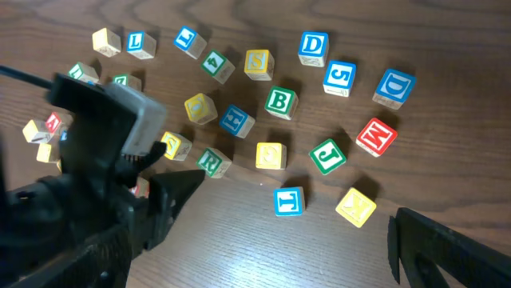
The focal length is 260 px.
Q: With image rows numbered from the top starting at zero, is the row number of the green cube located at (329,158) larger than that of the yellow cube located at (355,207)?
A: no
Q: If a horizontal line swept down the image from its top edge, which would it touch first, the green cube located at (329,158) or the yellow cube located at (355,207)?
A: the green cube
Q: Suppose the picture is rotated 270 degrees clockwise. Is the yellow cube located at (355,207) then in the top or bottom half?
A: top
